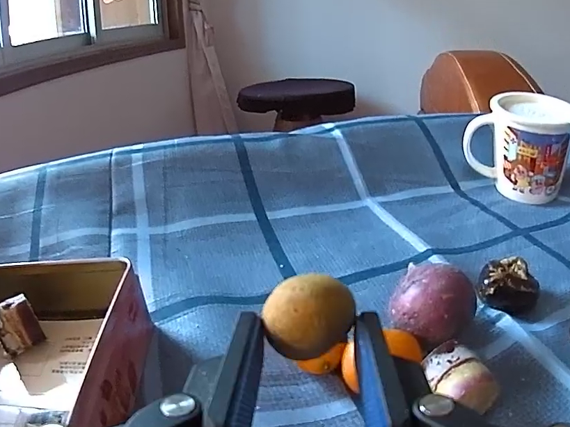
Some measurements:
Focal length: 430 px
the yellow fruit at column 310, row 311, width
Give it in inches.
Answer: 1.0 in.
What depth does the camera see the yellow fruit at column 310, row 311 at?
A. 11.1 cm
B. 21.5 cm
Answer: A
